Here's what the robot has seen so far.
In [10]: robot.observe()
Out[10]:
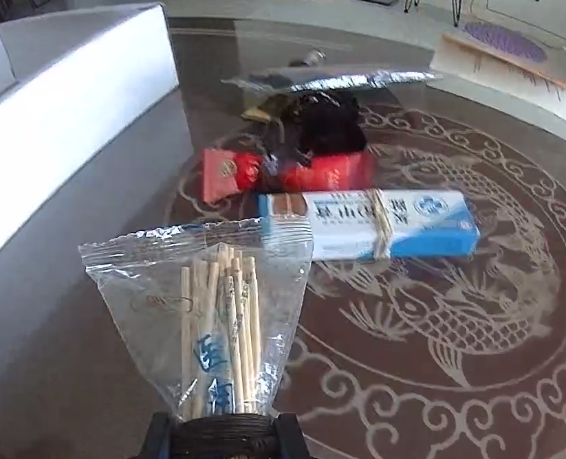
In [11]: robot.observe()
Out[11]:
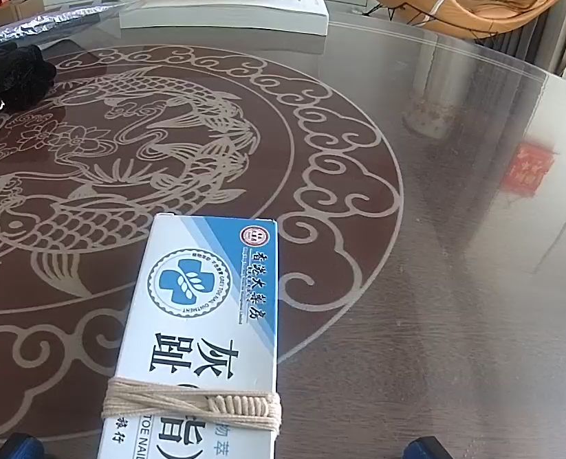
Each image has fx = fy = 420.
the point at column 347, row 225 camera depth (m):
0.18
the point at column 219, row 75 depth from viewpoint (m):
0.29
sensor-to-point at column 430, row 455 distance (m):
0.09
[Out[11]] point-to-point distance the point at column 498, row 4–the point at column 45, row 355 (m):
2.30
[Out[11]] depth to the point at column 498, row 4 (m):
1.70
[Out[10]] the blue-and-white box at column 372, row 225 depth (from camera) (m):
0.26
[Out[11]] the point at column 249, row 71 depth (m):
0.30
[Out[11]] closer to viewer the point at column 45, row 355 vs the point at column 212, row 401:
point at column 212, row 401
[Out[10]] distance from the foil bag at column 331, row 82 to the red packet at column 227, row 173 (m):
0.12
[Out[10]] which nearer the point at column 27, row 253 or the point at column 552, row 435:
point at column 552, row 435
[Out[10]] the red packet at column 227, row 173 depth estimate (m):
0.30
